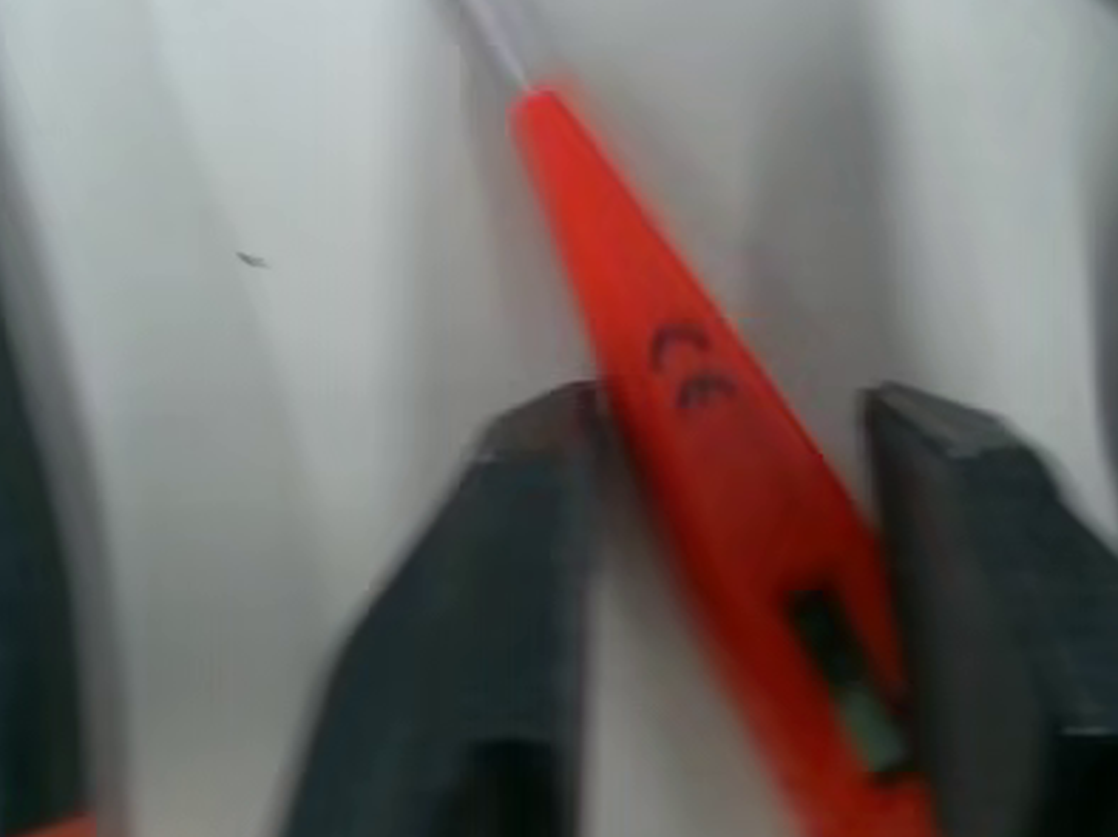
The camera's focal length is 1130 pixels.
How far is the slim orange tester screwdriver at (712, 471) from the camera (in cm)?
9.9
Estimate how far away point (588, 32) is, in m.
0.108
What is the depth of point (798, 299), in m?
0.106
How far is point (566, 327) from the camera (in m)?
0.103
